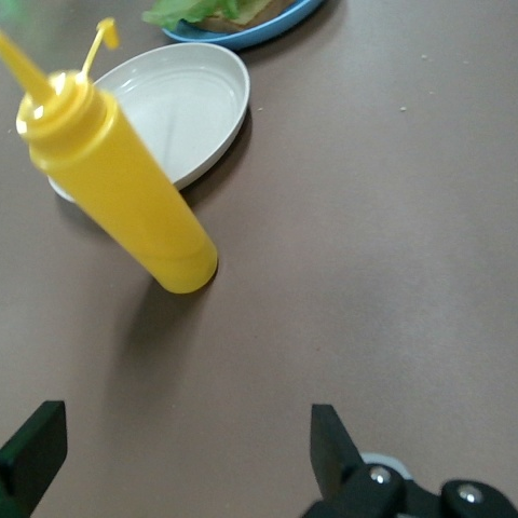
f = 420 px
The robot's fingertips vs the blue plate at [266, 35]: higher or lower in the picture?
lower

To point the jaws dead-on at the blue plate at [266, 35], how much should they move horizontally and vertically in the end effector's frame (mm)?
56 right; 240 up

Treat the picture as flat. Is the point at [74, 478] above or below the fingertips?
below

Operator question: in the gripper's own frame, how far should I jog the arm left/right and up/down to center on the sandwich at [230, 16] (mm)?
24 right; 269 up

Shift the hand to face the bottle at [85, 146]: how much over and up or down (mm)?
47 left; 107 up

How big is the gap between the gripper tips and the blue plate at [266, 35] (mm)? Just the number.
349

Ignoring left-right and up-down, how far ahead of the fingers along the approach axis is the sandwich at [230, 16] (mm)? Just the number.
274

